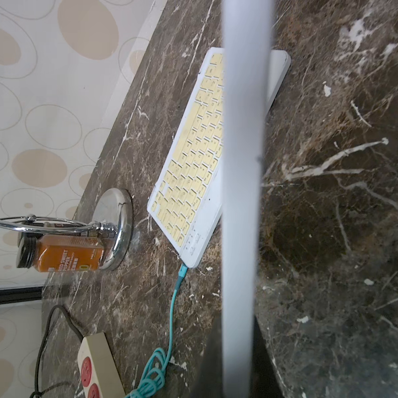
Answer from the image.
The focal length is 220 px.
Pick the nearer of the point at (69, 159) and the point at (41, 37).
the point at (41, 37)
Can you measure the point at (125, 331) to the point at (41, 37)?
53.5 cm
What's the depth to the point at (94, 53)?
52.9 cm
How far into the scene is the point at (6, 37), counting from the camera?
47.6 cm
